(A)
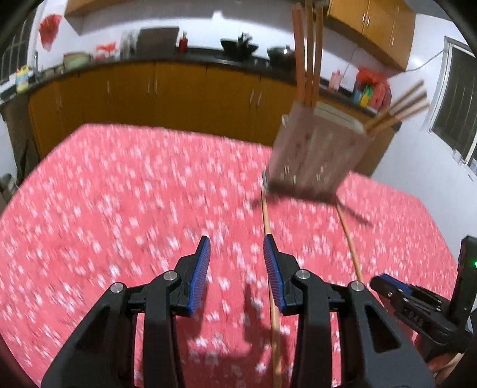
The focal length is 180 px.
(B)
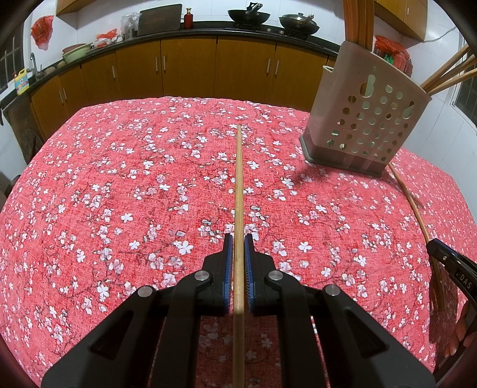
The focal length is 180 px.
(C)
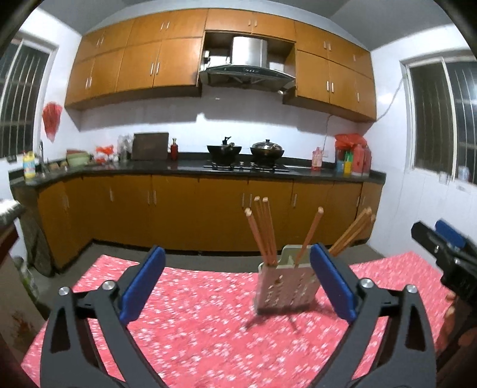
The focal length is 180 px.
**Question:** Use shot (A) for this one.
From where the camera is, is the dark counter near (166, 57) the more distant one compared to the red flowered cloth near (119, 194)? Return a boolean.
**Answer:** true

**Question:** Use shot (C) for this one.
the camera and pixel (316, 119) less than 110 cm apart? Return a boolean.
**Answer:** false

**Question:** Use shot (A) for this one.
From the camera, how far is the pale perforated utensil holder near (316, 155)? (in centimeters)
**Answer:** 23.7 cm

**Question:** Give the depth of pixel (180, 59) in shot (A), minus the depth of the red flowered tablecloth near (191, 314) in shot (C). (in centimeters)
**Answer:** 63.8 cm

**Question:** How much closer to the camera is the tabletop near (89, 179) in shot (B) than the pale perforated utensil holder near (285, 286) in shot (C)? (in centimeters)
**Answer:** 15.6 cm

